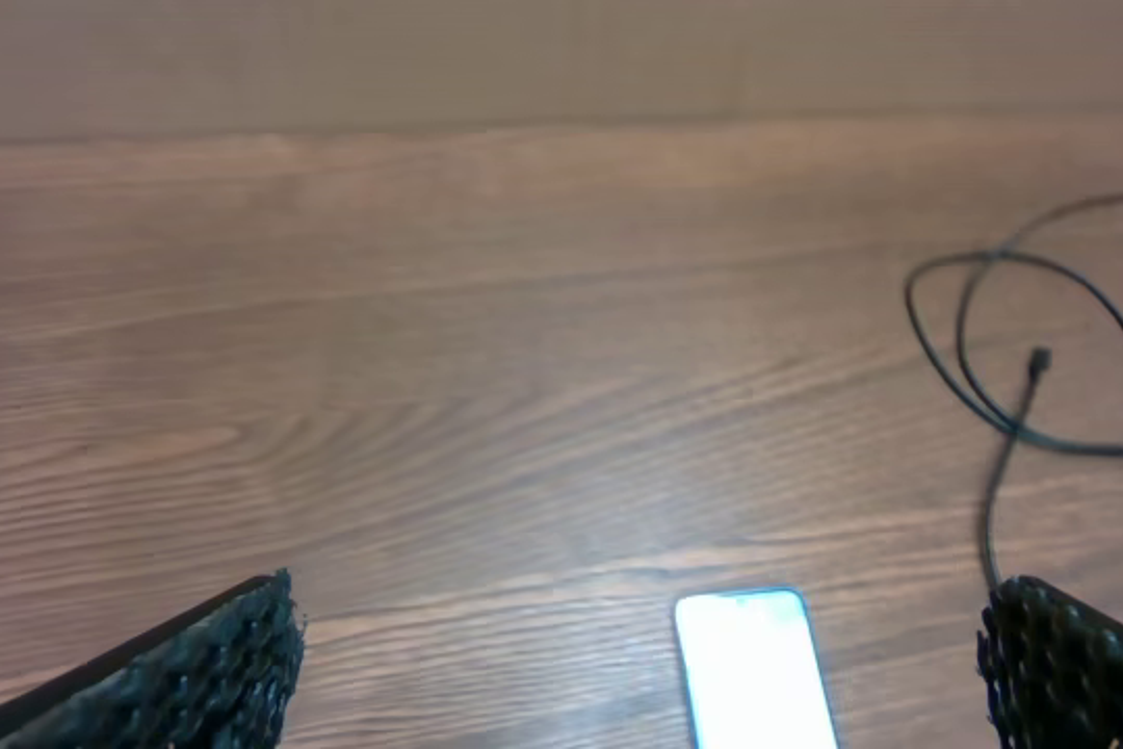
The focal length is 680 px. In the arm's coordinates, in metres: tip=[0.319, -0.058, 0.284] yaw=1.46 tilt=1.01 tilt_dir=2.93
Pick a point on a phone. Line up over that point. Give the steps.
Phone: at (755, 687)
Going straight down, the gripper lands at: (530, 738)
Offset right in the picture ≈ 0.119 m
Offset up in the picture ≈ 0.025 m
Picture right, in the arm's axes = (cos(yaw), sin(yaw)) = (cos(1.46), sin(1.46)) = (0.111, 0.994)
Picture up, in the arm's axes = (-sin(yaw), cos(yaw)) = (-0.994, 0.111)
Move = offset right × picture right + offset up × picture up = 0.119 × (0.111, 0.994) + 0.025 × (-0.994, 0.111) = (-0.012, 0.121) m
New position = tip + move = (0.319, -0.058) + (-0.012, 0.121) = (0.307, 0.063) m
Length of the move = √((-0.012)² + 0.121²) = 0.122 m
Already lined up (within 0.02 m)? 0.122 ≥ 0.02, so no
